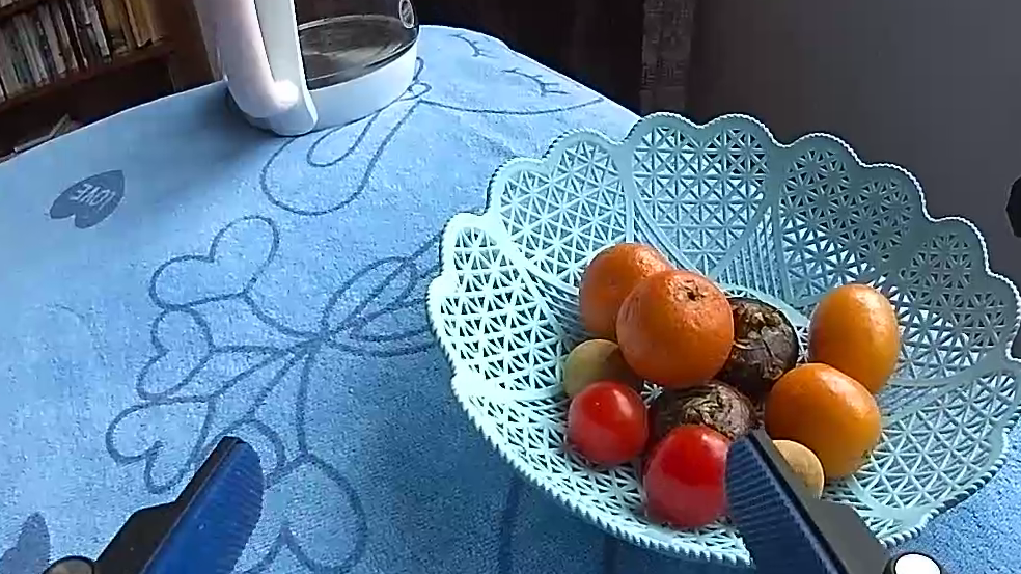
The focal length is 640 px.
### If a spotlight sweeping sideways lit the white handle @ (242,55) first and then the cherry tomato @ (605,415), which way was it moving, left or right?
right

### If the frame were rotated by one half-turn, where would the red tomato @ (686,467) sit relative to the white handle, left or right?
left

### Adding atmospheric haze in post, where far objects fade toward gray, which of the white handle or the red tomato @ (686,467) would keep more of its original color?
the red tomato

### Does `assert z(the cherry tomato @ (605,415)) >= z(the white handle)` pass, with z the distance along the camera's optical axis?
no

